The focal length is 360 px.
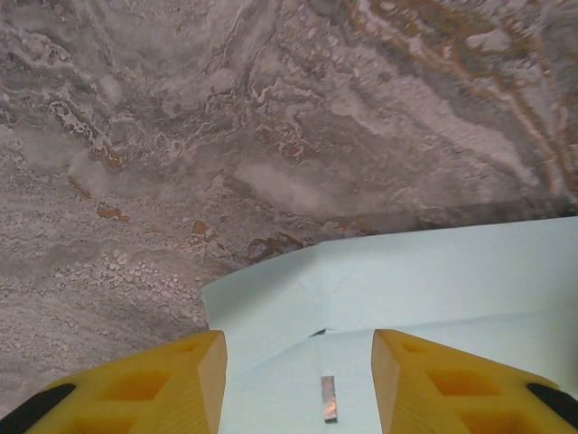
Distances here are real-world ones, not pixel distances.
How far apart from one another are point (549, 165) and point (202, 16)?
0.475 ft

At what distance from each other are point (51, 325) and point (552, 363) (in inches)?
7.95

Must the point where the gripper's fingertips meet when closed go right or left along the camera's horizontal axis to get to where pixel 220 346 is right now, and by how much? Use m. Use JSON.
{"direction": "left", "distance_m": 0.019}

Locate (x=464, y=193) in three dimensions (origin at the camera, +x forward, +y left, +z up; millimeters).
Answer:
(138, -67, 9)

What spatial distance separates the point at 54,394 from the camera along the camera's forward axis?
61 mm

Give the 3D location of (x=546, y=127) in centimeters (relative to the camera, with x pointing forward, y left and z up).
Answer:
(13.8, -10.0, 3.5)

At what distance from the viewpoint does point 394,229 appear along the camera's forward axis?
0.453 ft

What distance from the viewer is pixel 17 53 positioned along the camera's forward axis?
12.6cm

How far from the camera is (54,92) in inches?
5.03

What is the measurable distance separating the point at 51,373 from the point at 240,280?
0.084 meters

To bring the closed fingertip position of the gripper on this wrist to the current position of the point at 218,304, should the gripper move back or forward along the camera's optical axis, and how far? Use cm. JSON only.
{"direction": "forward", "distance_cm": 3.6}

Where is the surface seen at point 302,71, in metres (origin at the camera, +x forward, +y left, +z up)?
(0.131, -0.004, 0.054)

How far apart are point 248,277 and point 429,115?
0.300 feet

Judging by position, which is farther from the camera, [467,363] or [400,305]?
[400,305]

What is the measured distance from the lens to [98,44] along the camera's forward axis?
12.7 centimetres

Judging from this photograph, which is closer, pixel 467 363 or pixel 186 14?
pixel 467 363

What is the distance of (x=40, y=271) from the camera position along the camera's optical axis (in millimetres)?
133

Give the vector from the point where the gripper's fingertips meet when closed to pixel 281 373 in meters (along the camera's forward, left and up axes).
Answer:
(0.047, 0.006, -0.027)

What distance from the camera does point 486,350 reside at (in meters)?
0.144

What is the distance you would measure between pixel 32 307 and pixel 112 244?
0.130ft

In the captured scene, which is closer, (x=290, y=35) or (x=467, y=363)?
(x=467, y=363)

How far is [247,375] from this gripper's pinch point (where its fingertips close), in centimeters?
5.7

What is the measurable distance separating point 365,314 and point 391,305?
0.035ft

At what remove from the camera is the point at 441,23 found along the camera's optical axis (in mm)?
132

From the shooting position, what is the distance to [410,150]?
0.136m
